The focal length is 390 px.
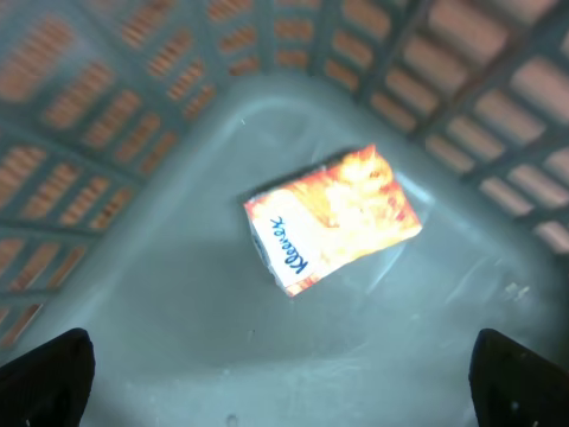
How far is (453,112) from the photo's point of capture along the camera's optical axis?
168 millimetres

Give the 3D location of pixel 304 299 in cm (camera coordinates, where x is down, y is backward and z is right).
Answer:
(4.8, -21.6, 1.1)

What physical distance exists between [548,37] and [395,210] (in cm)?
9.5

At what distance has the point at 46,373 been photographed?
0.247 ft

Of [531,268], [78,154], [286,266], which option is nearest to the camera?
[78,154]

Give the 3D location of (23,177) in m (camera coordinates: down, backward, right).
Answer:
(-0.013, -0.137, -0.095)

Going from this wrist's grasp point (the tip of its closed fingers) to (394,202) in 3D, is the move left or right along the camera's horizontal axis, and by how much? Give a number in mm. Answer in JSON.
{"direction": "right", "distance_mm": 57}

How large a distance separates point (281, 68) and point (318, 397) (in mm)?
182

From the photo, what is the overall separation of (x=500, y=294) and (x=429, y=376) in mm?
60

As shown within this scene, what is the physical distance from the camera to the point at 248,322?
0.705 ft

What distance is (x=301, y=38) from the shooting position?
184mm

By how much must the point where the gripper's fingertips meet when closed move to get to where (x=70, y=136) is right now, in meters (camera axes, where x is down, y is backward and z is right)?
(-0.063, -0.047, -0.077)

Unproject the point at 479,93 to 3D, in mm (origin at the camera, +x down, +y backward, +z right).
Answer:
(-46, -149, 75)

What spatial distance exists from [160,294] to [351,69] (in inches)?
6.22

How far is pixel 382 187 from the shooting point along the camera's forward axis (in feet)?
0.63

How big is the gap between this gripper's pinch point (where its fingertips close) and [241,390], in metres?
0.14

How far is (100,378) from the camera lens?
21.3 cm

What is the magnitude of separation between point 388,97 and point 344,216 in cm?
6.3

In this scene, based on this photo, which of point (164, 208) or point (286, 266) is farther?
point (164, 208)

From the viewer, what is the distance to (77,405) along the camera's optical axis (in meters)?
0.09

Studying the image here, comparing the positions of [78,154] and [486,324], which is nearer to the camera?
[78,154]

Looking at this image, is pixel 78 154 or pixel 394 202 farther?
pixel 394 202

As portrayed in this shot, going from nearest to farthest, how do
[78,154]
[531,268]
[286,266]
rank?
[78,154] < [286,266] < [531,268]

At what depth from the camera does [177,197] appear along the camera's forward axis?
21.8cm

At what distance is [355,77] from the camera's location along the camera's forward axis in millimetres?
196

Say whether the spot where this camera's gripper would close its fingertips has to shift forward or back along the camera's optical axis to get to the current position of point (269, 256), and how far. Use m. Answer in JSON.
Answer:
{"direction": "forward", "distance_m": 0.093}

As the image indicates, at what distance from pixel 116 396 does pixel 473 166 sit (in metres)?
0.23
